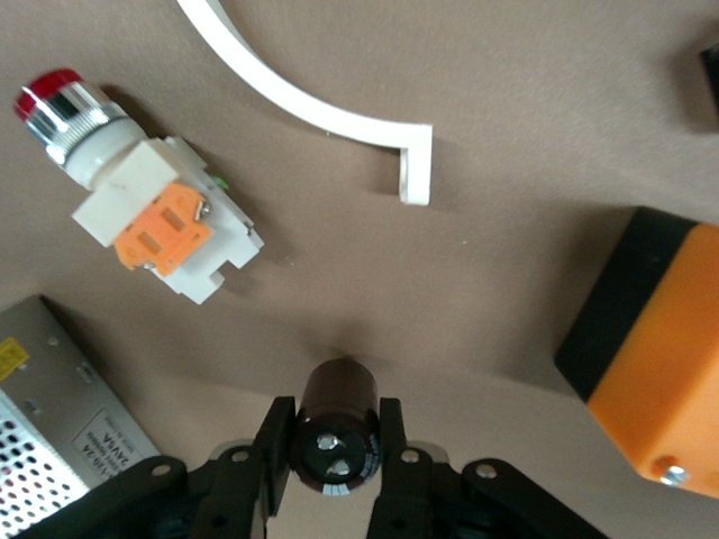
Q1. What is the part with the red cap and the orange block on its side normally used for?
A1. Switching an electrical circuit by hand

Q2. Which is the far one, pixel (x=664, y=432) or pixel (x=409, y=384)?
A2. pixel (x=409, y=384)

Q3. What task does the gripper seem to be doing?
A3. Picking up a dark cylindrical part

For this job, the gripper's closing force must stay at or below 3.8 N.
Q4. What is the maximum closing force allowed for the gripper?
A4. 3.8 N

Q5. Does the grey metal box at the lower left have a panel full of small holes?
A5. Yes, one side of the metal box is perforated with small holes.

